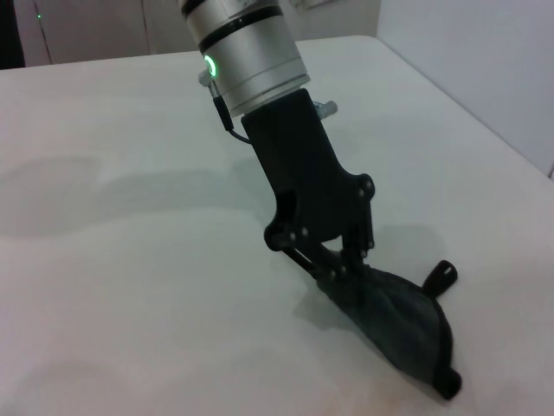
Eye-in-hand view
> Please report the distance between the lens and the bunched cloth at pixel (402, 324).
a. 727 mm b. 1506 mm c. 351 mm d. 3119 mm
c
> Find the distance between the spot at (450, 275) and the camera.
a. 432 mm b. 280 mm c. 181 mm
a
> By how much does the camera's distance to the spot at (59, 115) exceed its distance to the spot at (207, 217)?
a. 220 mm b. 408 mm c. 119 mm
c
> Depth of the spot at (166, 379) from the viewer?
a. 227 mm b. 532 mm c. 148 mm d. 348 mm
d
